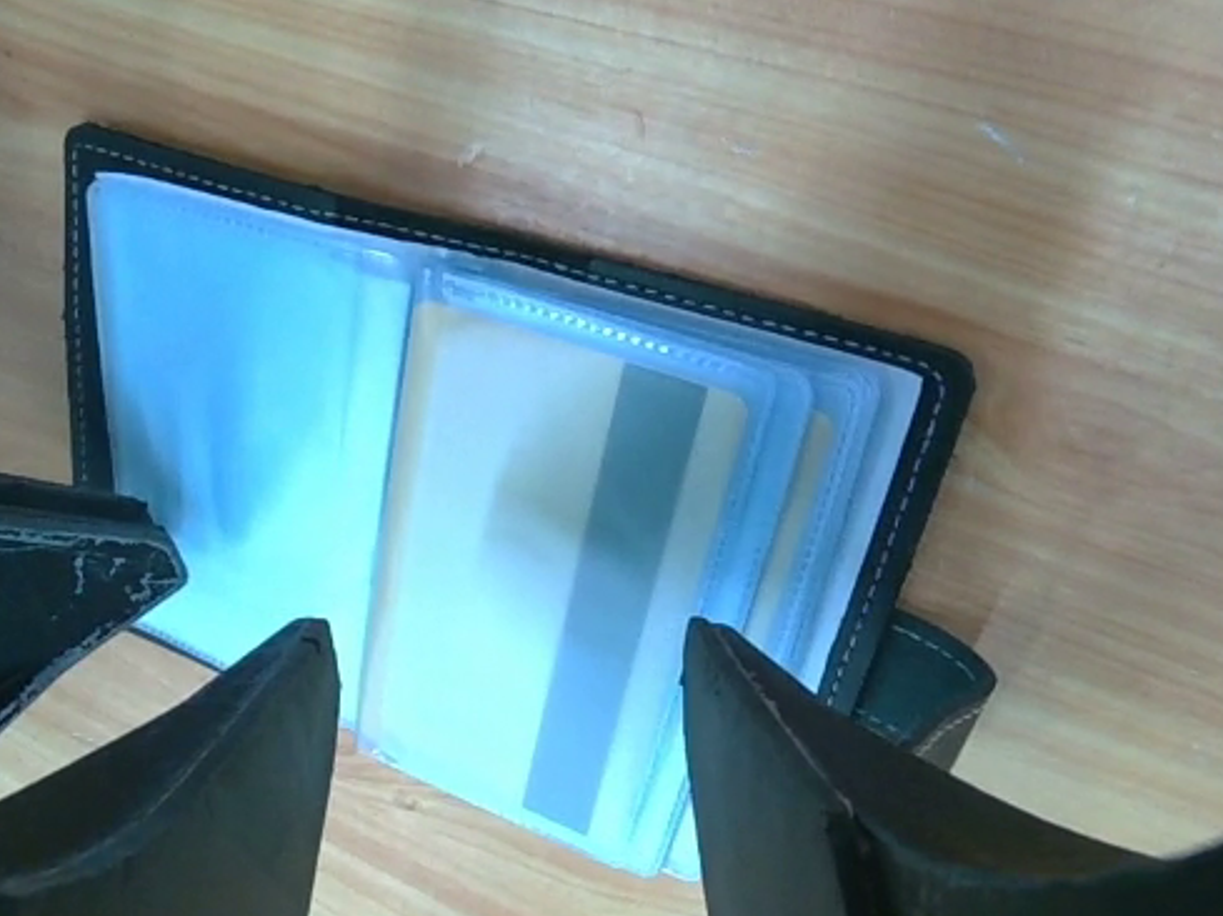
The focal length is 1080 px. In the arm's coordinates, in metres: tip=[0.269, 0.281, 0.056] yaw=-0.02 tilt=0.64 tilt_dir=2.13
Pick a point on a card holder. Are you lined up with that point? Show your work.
Card holder: pixel (491, 446)
Going straight down, the gripper lands at: (550, 565)
Gap right in the image ≈ -0.009 m
Gap up in the image ≈ 0.020 m
Image right, in the arm's axes = (cos(yaw), sin(yaw)) = (cos(-0.02), sin(-0.02)) = (1.000, -0.020)
Image up, in the arm's axes = (-sin(yaw), cos(yaw)) = (0.020, 1.000)
Move = gap right · image right + gap up · image up = -0.009 · (1.000, -0.020) + 0.020 · (0.020, 1.000) = (-0.009, 0.020) m
Target = tip + move = (0.269, 0.281) + (-0.009, 0.020) = (0.260, 0.301) m
Distance to move = √((-0.009)² + 0.020²) = 0.022 m
Lined up (within 0.02 m)? 0.022 ≥ 0.02, so no
